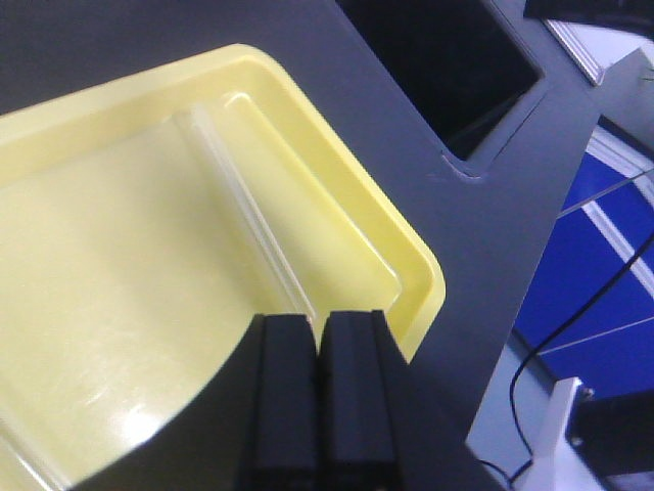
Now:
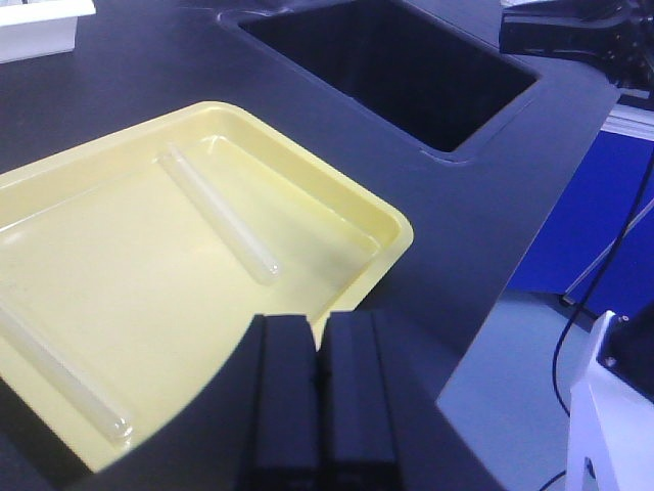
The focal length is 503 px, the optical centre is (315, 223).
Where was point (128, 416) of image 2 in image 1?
out of view
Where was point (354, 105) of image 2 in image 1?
[382, 75]
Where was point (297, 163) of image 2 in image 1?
[333, 160]
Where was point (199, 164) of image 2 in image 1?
[217, 131]
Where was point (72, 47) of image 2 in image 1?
out of view
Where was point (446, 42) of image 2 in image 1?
[463, 0]
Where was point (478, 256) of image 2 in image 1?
[482, 303]
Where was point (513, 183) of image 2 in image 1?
[515, 212]
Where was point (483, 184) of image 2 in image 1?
[491, 209]
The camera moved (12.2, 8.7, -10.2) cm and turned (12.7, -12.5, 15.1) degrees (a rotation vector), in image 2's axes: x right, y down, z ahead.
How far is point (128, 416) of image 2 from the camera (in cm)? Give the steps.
In image 1: out of view, so can't triangulate
Estimated depth ~ 30.8 cm
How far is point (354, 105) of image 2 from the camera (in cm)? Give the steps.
In image 1: (382, 75)
Lens distortion: small
Corrected for the turn = (382, 75) rotated by (-12.7, 12.5, -15.1) degrees = (465, 159)
Shift in x = 465 - 354 = 111 px
Pixels from centre = 465 - 315 = 150 px
Depth = (focal length * move right - pixels from centre * move ahead) / shift = (503 * 12.2 - 150 * (-10.2)) / 111 = (6136.6 - (-1530)) / 111 = 7666.6 / 111 = 69.1 cm
